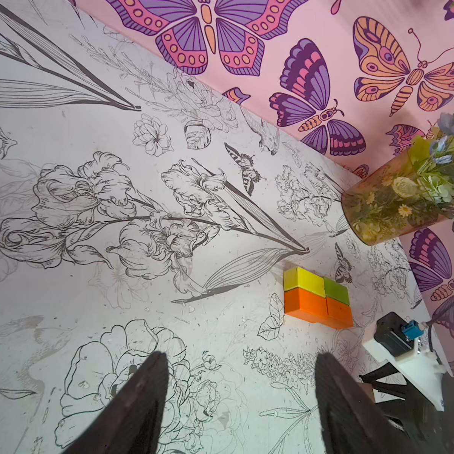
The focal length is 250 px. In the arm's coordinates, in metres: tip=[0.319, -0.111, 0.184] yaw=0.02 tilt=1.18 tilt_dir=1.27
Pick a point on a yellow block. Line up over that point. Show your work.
Yellow block: at (297, 278)
Spot straight below the gripper: (117, 390)
Error right in the image: about 0.204 m
Error up in the image: about 0.133 m
Image right, in the arm's axes = (cos(yaw), sin(yaw)) = (cos(0.02), sin(0.02)) = (1.000, 0.020)
Image up, in the arm's axes = (-sin(yaw), cos(yaw)) = (-0.020, 1.000)
Move = error right * image right + error up * image up = 0.204 * (1.000, 0.020) + 0.133 * (-0.020, 1.000) = (0.201, 0.137) m
Target = tip + move = (0.319, -0.111) + (0.201, 0.137) = (0.520, 0.026) m
Distance to move = sqrt(0.201^2 + 0.137^2) = 0.243 m
Lined up before moving (within 0.02 m)? 0.243 >= 0.02, so no
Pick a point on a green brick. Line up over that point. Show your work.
Green brick: at (335, 290)
Spot straight below the gripper: (117, 390)
Error right in the image: about 0.290 m
Error up in the image: about 0.134 m
Image right, in the arm's axes = (cos(yaw), sin(yaw)) = (cos(0.02), sin(0.02)) = (1.000, 0.020)
Image up, in the arm's axes = (-sin(yaw), cos(yaw)) = (-0.020, 1.000)
Move = error right * image right + error up * image up = 0.290 * (1.000, 0.020) + 0.134 * (-0.020, 1.000) = (0.287, 0.140) m
Target = tip + move = (0.319, -0.111) + (0.287, 0.140) = (0.606, 0.029) m
Distance to move = sqrt(0.287^2 + 0.140^2) = 0.319 m
Lined up before moving (within 0.02 m)? 0.319 >= 0.02, so no
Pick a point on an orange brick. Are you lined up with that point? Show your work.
Orange brick: at (305, 305)
Spot straight below the gripper: (117, 390)
Error right in the image: about 0.212 m
Error up in the image: about 0.098 m
Image right, in the arm's axes = (cos(yaw), sin(yaw)) = (cos(0.02), sin(0.02)) = (1.000, 0.020)
Image up, in the arm's axes = (-sin(yaw), cos(yaw)) = (-0.020, 1.000)
Move = error right * image right + error up * image up = 0.212 * (1.000, 0.020) + 0.098 * (-0.020, 1.000) = (0.210, 0.102) m
Target = tip + move = (0.319, -0.111) + (0.210, 0.102) = (0.529, -0.009) m
Distance to move = sqrt(0.210^2 + 0.102^2) = 0.233 m
Lined up (within 0.02 m)? 0.233 >= 0.02, so no
